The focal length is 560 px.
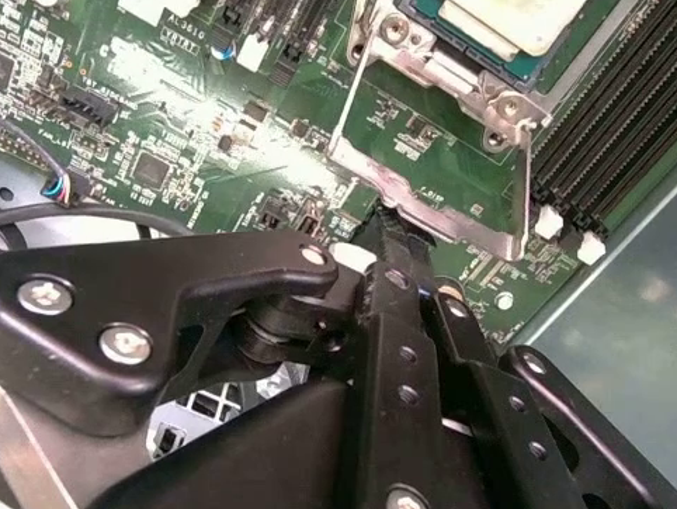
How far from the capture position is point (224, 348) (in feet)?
0.35

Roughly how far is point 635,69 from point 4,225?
0.743ft

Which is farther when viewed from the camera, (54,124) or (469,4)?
(54,124)

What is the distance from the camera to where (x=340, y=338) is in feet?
0.38

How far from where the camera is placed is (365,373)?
8.4 centimetres

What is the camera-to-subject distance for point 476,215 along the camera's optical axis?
21.1 cm

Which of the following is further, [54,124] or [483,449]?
[54,124]

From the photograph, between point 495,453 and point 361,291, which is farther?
point 361,291

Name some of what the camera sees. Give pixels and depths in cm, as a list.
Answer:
- cpu cover (521,173): 19.6 cm

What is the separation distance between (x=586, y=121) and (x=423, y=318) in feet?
0.35

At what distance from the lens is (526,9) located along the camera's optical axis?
0.551ft

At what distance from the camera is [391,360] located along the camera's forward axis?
8.8cm

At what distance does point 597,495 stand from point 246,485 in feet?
0.23

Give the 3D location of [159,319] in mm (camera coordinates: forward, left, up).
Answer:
(76, 24, -9)

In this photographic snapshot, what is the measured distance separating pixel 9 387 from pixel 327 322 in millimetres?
62

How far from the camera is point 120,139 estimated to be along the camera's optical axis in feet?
0.66

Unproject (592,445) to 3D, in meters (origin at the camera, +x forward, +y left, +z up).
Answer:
(0.100, -0.047, -0.035)

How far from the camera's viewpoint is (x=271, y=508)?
6.1 cm
